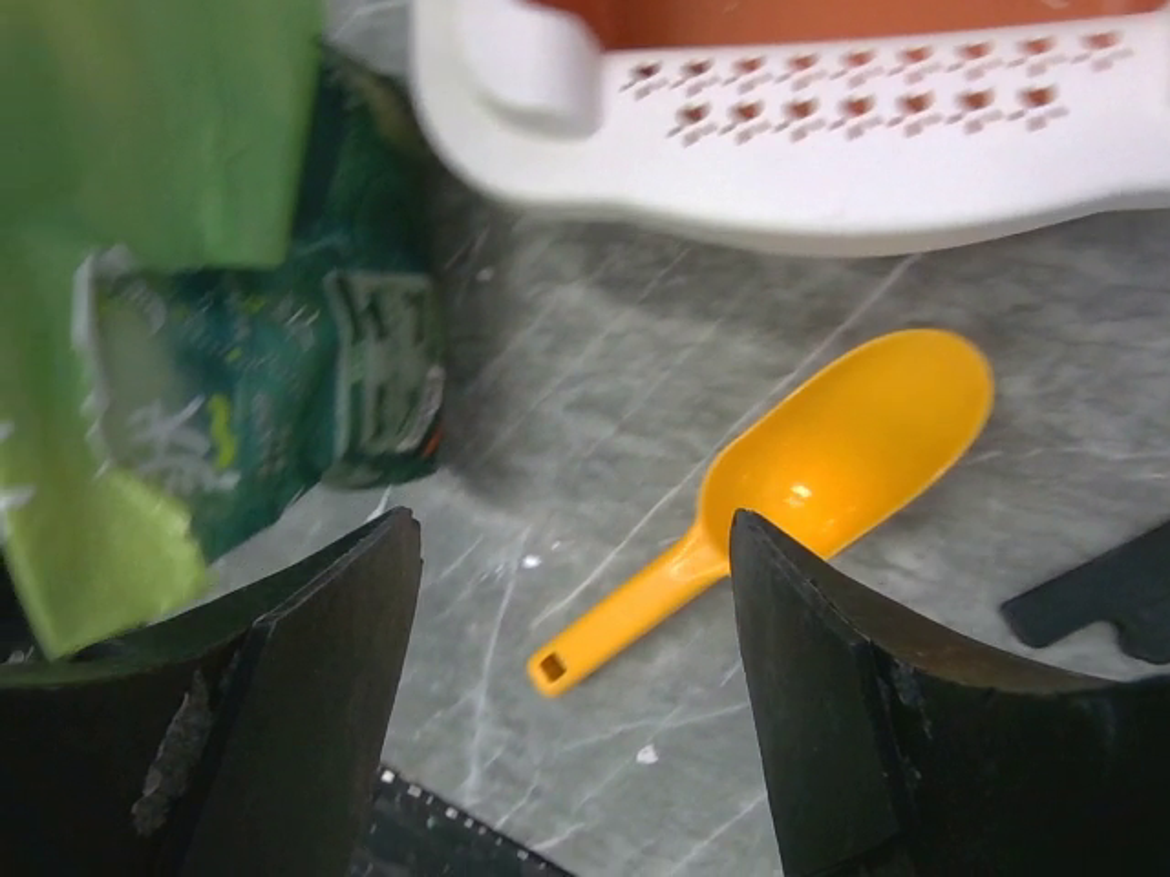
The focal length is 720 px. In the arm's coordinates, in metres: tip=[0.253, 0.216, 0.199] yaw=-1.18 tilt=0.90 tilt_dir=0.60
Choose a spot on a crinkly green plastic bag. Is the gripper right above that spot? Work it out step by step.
Crinkly green plastic bag: pixel (156, 117)
Spot straight below the gripper: (696, 472)
Offset right in the picture ~ -0.147 m
Offset up in the picture ~ 0.117 m
Picture right, in the arm's axes = (cos(yaw), sin(yaw)) = (cos(-1.18), sin(-1.18)) = (0.381, -0.925)
Picture up, in the arm's axes = (-sin(yaw), cos(yaw)) = (0.925, 0.381)
Move = offset right * picture right + offset up * picture up = -0.147 * (0.381, -0.925) + 0.117 * (0.925, 0.381) = (0.052, 0.181) m
Target = tip + move = (0.253, 0.216) + (0.052, 0.181) = (0.305, 0.397) m
Length of the move = sqrt(0.052**2 + 0.181**2) = 0.188 m
Lined up (within 0.02 m)? 0.188 >= 0.02, so no
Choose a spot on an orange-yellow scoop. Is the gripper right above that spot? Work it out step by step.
Orange-yellow scoop: pixel (874, 428)
Spot straight below the gripper: (696, 472)
Offset right in the picture ~ 0.073 m
Offset up in the picture ~ 0.021 m
Picture right, in the arm's axes = (cos(yaw), sin(yaw)) = (cos(-1.18), sin(-1.18)) = (0.381, -0.925)
Picture up, in the arm's axes = (-sin(yaw), cos(yaw)) = (0.925, 0.381)
Move = offset right * picture right + offset up * picture up = 0.073 * (0.381, -0.925) + 0.021 * (0.925, 0.381) = (0.047, -0.060) m
Target = tip + move = (0.253, 0.216) + (0.047, -0.060) = (0.300, 0.156) m
Length of the move = sqrt(0.047**2 + (-0.060)**2) = 0.076 m
Lined up (within 0.02 m)? 0.076 >= 0.02, so no
